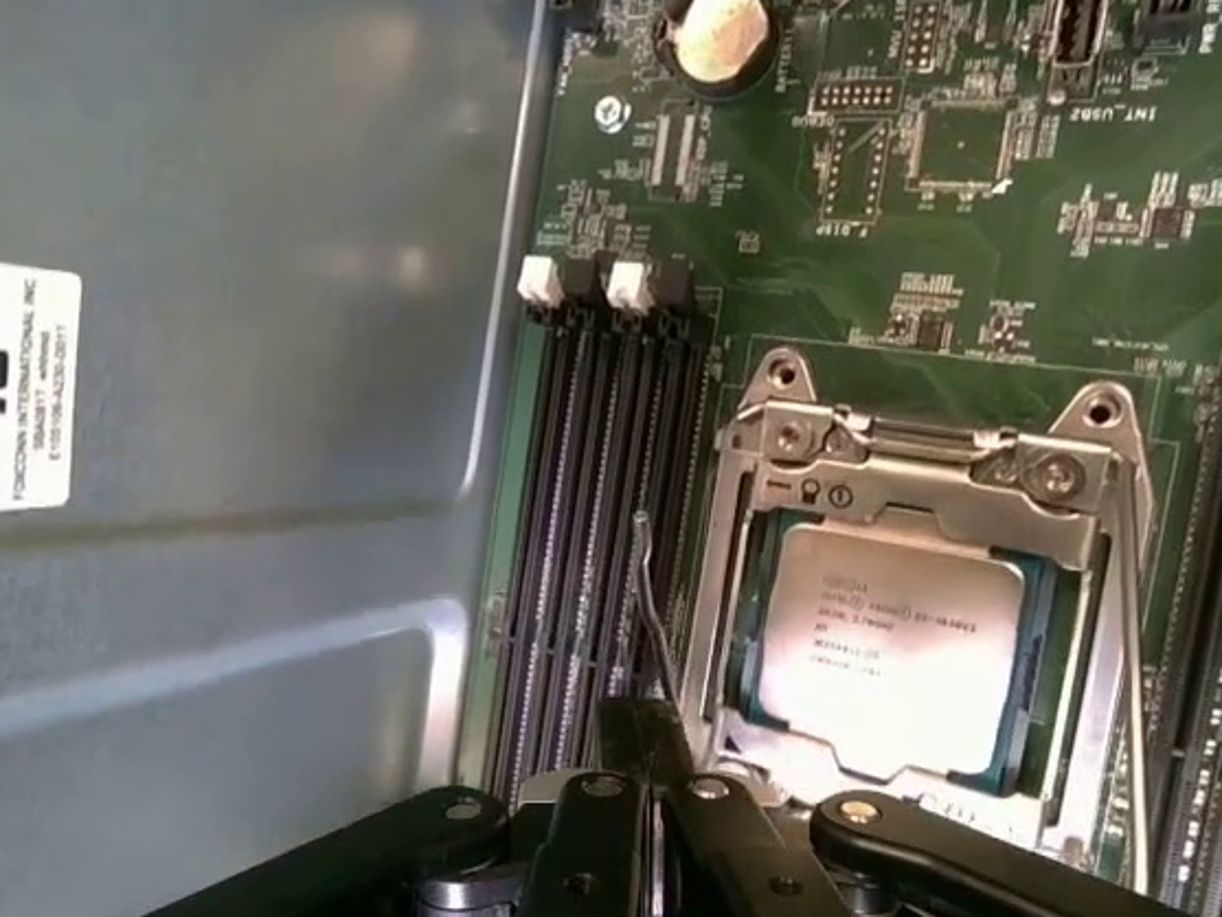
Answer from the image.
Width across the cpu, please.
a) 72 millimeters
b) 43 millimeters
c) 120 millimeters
b) 43 millimeters

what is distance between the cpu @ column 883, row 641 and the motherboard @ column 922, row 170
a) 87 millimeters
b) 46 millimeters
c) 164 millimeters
a) 87 millimeters

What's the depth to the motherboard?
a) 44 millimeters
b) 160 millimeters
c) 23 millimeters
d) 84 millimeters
b) 160 millimeters

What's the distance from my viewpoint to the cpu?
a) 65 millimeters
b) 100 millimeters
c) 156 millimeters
c) 156 millimeters

